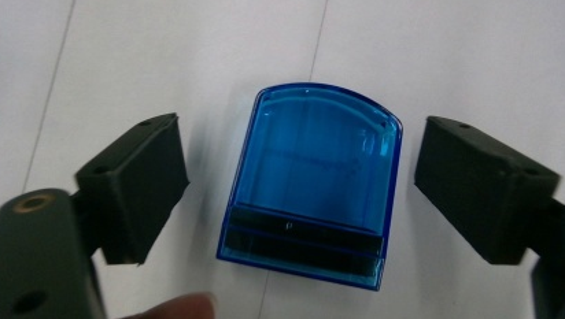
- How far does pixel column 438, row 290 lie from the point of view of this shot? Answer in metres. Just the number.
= 0.112
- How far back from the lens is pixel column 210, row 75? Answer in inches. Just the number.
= 4.4
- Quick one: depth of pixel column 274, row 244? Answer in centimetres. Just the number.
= 9.3
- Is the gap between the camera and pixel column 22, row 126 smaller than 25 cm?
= yes
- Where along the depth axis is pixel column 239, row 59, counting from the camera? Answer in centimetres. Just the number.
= 11.4
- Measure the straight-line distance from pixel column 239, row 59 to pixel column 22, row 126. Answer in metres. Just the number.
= 0.083
